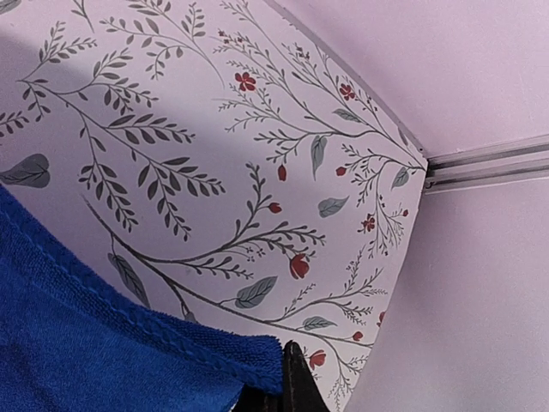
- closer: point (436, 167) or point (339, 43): point (339, 43)
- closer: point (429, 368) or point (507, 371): point (507, 371)
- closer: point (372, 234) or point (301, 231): point (301, 231)
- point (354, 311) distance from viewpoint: 21.3 cm
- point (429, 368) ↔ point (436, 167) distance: 22.4 cm
